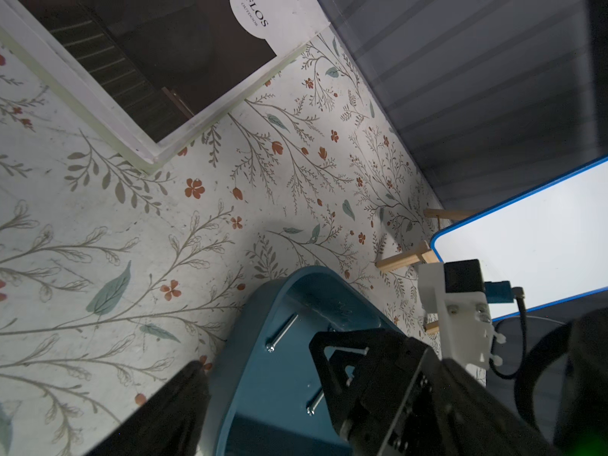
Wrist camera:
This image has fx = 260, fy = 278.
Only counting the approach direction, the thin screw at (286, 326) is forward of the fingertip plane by 0.12m.
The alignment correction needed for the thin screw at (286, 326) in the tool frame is 0.03m to the left and 0.11m down.
